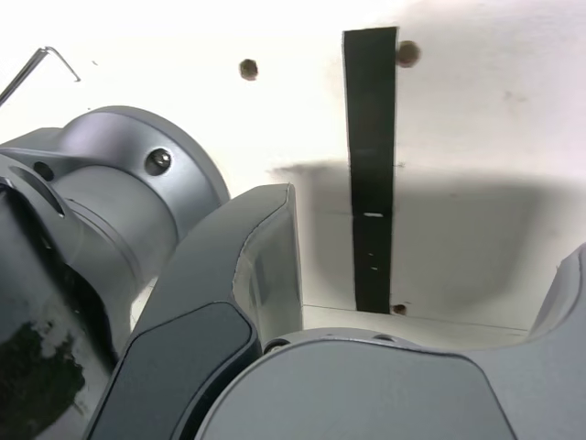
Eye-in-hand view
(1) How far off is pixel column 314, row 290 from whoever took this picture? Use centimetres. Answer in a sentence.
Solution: The depth of pixel column 314, row 290 is 21.4 centimetres.
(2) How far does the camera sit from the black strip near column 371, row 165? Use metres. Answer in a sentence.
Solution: The range from the camera to the black strip near column 371, row 165 is 0.161 metres.
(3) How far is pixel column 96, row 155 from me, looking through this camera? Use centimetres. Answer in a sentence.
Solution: The distance between the lens and pixel column 96, row 155 is 16.7 centimetres.
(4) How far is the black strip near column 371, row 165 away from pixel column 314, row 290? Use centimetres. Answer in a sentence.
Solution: Measured point to point, the black strip near column 371, row 165 and pixel column 314, row 290 are 8.7 centimetres apart.
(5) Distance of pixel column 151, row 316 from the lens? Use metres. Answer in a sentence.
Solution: Along the camera's viewing axis, pixel column 151, row 316 is 0.074 metres out.
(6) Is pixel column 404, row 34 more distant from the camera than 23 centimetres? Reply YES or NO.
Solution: NO
